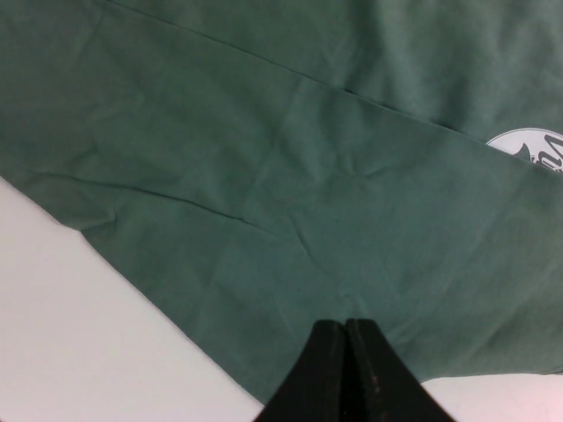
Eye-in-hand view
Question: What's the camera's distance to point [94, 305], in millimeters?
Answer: About 331mm from the camera.

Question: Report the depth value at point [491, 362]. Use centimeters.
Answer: The camera is 29.0cm from point [491, 362].

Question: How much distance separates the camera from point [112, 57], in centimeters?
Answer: Around 36.1cm.

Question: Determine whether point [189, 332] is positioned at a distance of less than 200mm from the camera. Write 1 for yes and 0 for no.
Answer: 0

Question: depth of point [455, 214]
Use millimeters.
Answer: Point [455, 214] sits about 304mm away.

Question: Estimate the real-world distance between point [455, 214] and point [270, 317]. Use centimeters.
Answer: Close to 12.4cm.

